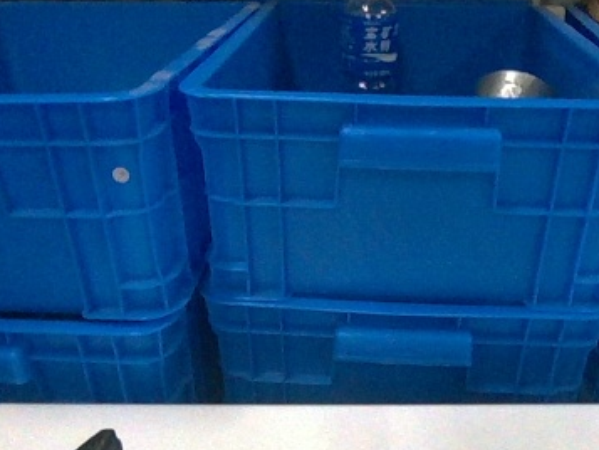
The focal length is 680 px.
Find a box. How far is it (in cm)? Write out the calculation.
Pixel: (289, 351)
Edge pixels: (218, 345), (586, 358)
Size in pixels = sqrt((586 - 218)^2 + (358 - 345)^2) = 368 px
Actual size: about 28.6 cm
Distance = focal length * actual size / size in pixels = 680 * 28.6 / 368 = 52.8 cm
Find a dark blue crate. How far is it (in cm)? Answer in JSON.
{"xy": [427, 193], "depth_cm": 45.9}
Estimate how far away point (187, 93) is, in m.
0.431
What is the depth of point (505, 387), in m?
0.541
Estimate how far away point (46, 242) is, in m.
0.450
